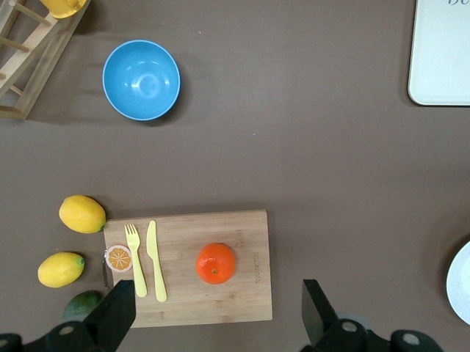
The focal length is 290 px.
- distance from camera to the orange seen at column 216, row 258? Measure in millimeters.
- That's 521 millimeters.
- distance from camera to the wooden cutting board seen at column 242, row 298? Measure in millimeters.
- That's 587 millimeters.
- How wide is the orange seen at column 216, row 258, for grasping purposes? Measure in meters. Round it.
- The orange seen at column 216, row 258: about 0.07 meters.
